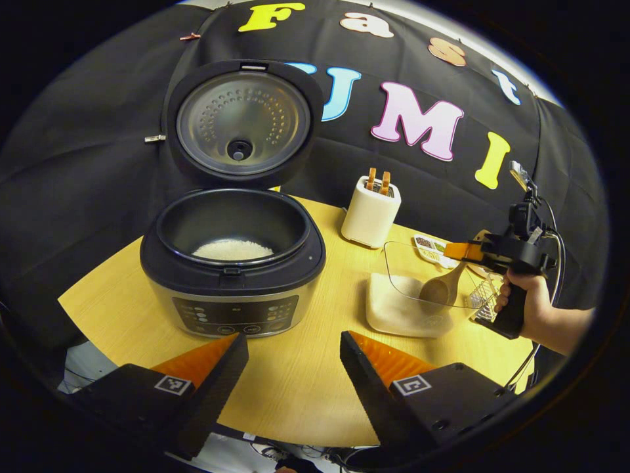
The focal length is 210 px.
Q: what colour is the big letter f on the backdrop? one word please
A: yellow
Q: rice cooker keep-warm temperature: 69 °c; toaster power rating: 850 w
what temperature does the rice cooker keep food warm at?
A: 69 °c
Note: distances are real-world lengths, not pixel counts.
Q: how far point (178, 143) from point (304, 131)
A: 19.7 cm
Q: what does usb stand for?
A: universal serial bus
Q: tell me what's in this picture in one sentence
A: an open rice cooker, a white toaster and a shallow container with a spoon sit on a wooden table in front of a black backdrop with colourful letters, while a hand on the right holds a gripper device.
Q: Quick check: how far is the wooden spoon seen at (440, 289) from the rice cooker seen at (232, 289)?
A: 30.9 cm
Q: Let me know the depth of the rice cooker seen at (232, 289).
A: 16.5 cm
Q: which one closer to camera, point (281, 126) or point (239, 192)?
A: point (281, 126)
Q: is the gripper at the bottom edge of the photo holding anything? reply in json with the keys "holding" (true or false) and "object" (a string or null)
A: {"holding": false, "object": null}
